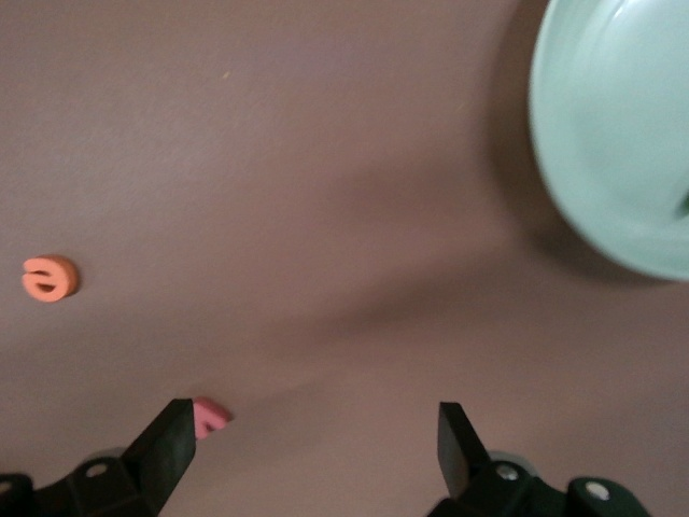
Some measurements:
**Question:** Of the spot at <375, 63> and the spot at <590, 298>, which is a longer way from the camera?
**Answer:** The spot at <590, 298> is the farther one.

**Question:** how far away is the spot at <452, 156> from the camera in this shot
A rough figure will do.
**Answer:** 22 cm or so.

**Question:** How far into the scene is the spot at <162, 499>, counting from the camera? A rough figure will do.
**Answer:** About 12 cm from the camera.

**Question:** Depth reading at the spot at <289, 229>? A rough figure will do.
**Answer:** About 23 cm from the camera.

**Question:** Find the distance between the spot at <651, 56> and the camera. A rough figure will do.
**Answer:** 21 cm or so.

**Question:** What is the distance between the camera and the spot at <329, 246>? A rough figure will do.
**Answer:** 24 cm, roughly.

